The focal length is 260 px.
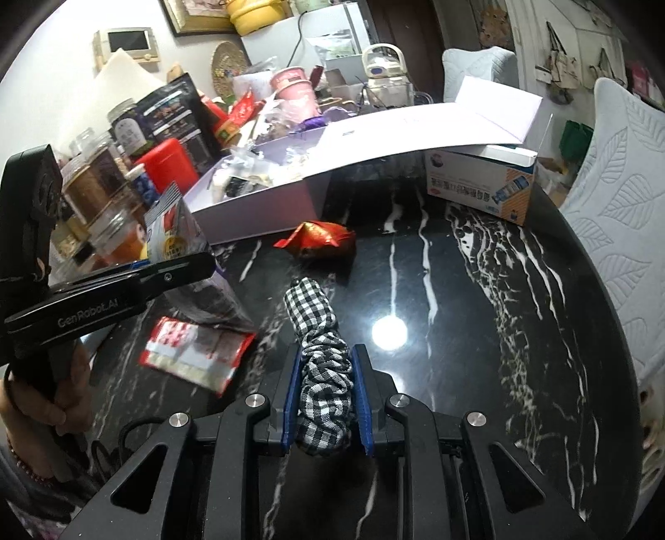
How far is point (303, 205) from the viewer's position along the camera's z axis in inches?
10.31

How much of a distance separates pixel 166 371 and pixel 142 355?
0.195 ft

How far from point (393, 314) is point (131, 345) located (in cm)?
29.8

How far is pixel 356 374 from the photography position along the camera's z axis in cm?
9.6

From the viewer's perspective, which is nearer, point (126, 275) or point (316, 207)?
point (126, 275)

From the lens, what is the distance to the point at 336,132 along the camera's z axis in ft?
1.045

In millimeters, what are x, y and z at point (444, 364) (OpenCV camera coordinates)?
(75, 52, 146)

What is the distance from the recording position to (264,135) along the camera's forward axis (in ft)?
1.368

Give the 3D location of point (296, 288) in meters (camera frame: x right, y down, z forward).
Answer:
(-0.017, 0.003, 0.144)

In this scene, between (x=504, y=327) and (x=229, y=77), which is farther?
(x=229, y=77)

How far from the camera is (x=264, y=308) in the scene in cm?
22.1

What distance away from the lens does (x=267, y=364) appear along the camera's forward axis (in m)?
0.182

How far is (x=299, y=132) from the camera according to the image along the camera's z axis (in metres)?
0.394

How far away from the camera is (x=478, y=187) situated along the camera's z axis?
0.212 m

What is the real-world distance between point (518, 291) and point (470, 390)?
0.091 m

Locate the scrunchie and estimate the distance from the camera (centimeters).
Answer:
(320, 357), 10.4 centimeters

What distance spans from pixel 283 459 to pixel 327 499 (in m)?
0.038

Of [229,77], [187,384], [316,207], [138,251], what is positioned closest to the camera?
[187,384]
